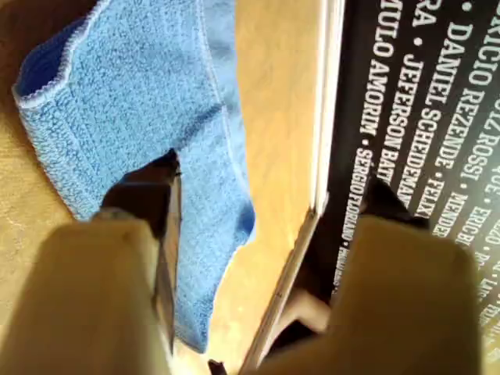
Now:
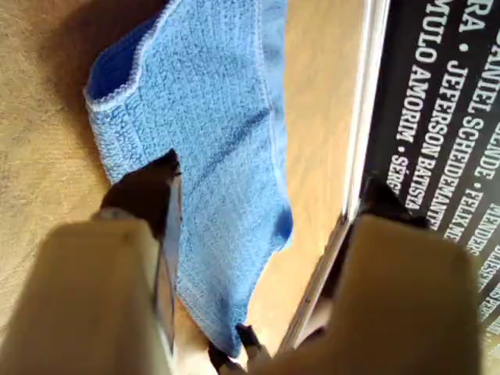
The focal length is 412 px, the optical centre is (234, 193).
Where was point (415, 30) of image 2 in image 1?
[371, 24]
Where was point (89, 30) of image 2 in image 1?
[17, 29]
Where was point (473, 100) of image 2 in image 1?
[429, 92]
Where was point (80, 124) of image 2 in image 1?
[14, 123]
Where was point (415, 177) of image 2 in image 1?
[379, 169]
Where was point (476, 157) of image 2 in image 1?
[435, 147]
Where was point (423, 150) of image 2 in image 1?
[385, 142]
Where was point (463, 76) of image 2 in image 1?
[419, 69]
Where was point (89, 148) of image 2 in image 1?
[26, 146]
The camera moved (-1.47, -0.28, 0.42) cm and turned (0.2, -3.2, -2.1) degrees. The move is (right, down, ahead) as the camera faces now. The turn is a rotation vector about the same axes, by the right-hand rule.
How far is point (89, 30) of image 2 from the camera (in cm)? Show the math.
In image 1: (17, 29)
Lens distortion: small
With the camera's turn undone = (17, 29) rotated by (-0.2, 3.2, 2.1) degrees = (52, 28)
Shift in x = 52 − 89 = -37 px
Pixels from centre = 52 − 234 = -182 px
Depth = (focal length × move right − pixels from centre × move ahead) / shift = (412 × (-1.47) − (-182) × 0.42) / (-37) = (-605.64 − (-76.44)) / (-37) = -529.2 / (-37) = 14.3 cm
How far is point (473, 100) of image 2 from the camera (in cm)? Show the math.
In image 1: (429, 92)
Lens distortion: small
With the camera's turn undone = (429, 92) rotated by (-0.2, 3.2, 2.1) degrees = (461, 98)
Shift in x = 461 − 473 = -12 px
Pixels from centre = 461 − 234 = 227 px
Depth = (focal length × move right − pixels from centre × move ahead) / shift = (412 × (-1.47) − 227 × 0.42) / (-12) = (-605.64 − 95.34) / (-12) = -700.98 / (-12) = 58.4 cm
